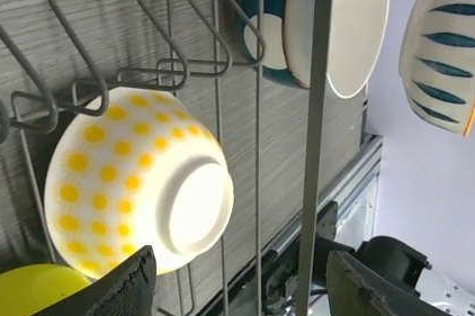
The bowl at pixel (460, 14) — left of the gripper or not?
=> No.
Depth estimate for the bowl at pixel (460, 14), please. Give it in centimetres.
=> 22.6
